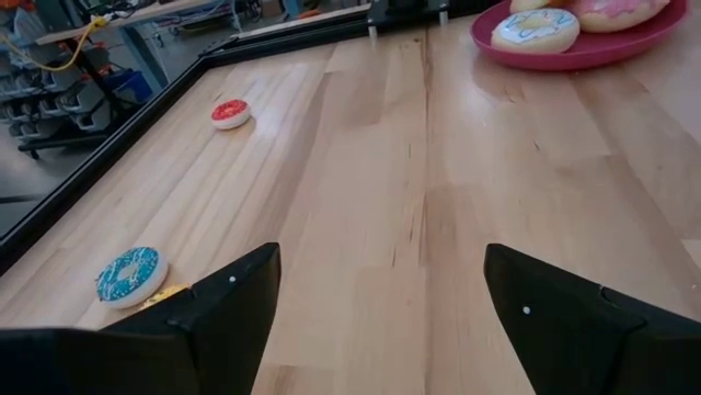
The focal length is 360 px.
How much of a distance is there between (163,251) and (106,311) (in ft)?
0.186

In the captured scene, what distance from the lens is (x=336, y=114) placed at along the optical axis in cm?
38.9

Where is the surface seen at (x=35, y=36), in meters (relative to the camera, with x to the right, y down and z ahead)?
(-1.951, -1.008, 2.160)

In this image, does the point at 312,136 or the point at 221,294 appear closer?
the point at 221,294

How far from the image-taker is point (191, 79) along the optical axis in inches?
23.29

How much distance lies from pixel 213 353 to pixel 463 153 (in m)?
0.260

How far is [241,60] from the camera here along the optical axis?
0.615 m

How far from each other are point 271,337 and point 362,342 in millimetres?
56

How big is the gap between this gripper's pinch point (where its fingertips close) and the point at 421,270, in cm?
11.4

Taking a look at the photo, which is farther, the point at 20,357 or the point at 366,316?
the point at 366,316

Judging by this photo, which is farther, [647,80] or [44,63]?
[44,63]

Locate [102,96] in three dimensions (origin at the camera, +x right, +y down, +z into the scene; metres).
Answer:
(-1.898, -0.795, 2.655)

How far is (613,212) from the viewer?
0.214 meters

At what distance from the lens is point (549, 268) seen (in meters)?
0.086

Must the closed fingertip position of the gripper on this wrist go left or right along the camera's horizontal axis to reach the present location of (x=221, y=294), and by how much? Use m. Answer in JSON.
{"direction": "left", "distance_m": 0.037}

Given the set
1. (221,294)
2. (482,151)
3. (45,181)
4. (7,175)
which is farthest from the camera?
(7,175)

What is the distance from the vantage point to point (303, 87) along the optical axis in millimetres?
467

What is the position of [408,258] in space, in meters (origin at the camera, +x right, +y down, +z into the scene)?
(0.035, 0.036, 0.226)

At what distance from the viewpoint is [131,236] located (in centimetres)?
31.7

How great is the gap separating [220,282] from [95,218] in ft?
1.187

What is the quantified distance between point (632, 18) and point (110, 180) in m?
0.579

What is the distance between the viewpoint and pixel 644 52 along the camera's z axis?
1.094ft

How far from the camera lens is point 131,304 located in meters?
0.248

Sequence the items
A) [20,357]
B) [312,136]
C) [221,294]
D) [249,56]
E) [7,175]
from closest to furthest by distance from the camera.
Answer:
[20,357], [221,294], [312,136], [249,56], [7,175]

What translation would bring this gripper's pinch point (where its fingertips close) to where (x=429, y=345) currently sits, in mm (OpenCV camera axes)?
(29, 55, 73)

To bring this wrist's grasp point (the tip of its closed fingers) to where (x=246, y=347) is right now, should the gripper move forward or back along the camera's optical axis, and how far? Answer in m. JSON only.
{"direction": "back", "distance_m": 0.029}

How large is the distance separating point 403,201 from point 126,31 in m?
2.781
